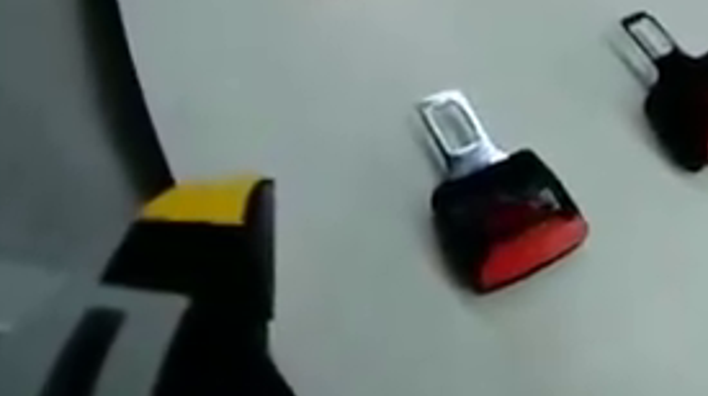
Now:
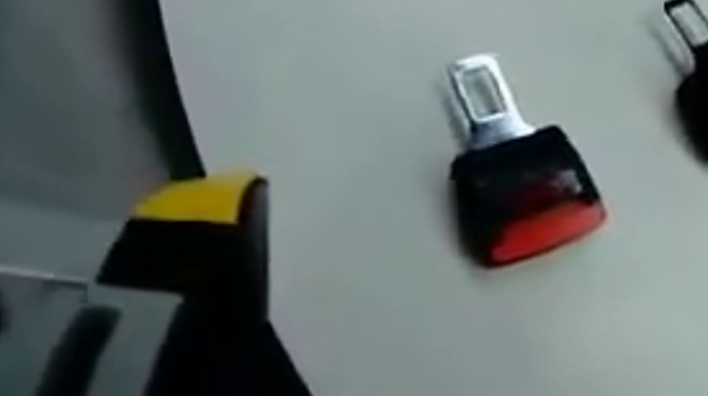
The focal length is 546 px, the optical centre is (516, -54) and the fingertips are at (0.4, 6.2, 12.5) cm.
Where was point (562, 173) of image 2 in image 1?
[540, 193]
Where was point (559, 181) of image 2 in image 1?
[538, 201]
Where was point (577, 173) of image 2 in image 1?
[555, 192]
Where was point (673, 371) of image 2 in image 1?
[675, 375]
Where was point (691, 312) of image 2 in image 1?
[685, 315]
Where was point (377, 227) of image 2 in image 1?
[365, 263]
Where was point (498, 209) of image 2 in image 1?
[481, 234]
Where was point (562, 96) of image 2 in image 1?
[532, 120]
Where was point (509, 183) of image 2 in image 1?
[488, 207]
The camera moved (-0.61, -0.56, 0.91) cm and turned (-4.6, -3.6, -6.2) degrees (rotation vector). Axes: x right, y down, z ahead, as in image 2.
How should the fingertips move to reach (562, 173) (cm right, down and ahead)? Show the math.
Same point in image 1: (540, 193)
Lens distortion: too large to triangulate
Depth by eye: about 19.2 cm
Right of the camera: about 1.7 cm
Down from the camera: about 8.6 cm
From the fingertips = (right, down, depth) - fingertips = (1.7, 8.6, 19.2) - (0.4, 6.2, 12.5) = (1.3, 2.4, 6.7) cm
Would closing now pinch that exact spot? no
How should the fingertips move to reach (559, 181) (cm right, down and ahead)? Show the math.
Same point in image 1: (538, 201)
Lens distortion: too large to triangulate
Depth by eye: about 19.0 cm
Right of the camera: about 1.6 cm
Down from the camera: about 8.8 cm
From the fingertips = (right, down, depth) - fingertips = (1.6, 8.8, 19.0) - (0.4, 6.2, 12.5) = (1.2, 2.6, 6.5) cm
Would closing now pinch that exact spot? no
